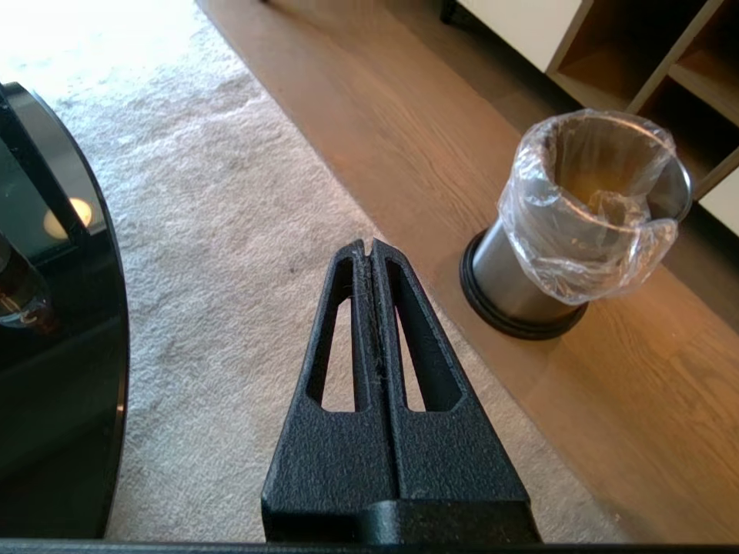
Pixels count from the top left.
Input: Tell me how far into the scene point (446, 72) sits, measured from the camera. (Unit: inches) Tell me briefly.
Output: The distance between the lens and point (446, 72) is 46.8 inches.
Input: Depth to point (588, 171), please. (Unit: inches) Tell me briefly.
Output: Seen from the camera, point (588, 171) lies at a depth of 29.4 inches.
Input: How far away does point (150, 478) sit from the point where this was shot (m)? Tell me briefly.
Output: Measured from the camera, point (150, 478) is 0.676 meters away.
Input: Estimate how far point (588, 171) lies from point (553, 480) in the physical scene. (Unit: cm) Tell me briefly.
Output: In the real scene, point (553, 480) and point (588, 171) are separated by 44.8 centimeters, point to point.
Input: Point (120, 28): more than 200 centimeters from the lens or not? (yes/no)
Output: no
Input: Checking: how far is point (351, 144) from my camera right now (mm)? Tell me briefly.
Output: From where the picture was taken, point (351, 144) is about 1043 millimeters away.
